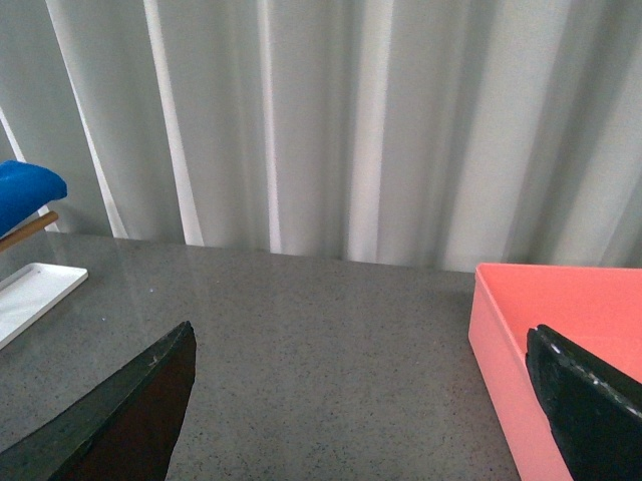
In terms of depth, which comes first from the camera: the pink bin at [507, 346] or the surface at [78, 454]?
The surface at [78, 454]
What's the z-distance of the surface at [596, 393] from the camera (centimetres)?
~7.6 centimetres
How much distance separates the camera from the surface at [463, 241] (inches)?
~25.2 inches
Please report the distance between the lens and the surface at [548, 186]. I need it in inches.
~23.7 inches
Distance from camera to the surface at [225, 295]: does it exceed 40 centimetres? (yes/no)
Yes
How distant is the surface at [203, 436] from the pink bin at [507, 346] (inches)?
~12.1 inches
